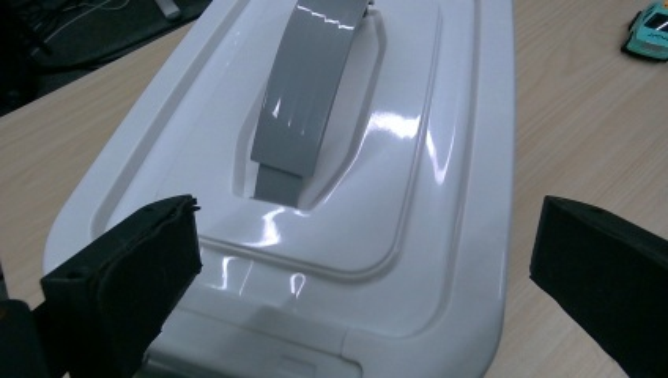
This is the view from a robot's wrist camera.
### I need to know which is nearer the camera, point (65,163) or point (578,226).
point (578,226)

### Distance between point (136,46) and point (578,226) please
roughly 180.2cm

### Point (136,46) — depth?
roughly 148.7cm

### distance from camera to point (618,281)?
roughly 6.7cm

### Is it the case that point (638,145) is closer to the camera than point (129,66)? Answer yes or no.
yes

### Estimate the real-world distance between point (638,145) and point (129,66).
roughly 51.4cm

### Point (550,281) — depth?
roughly 8.4cm

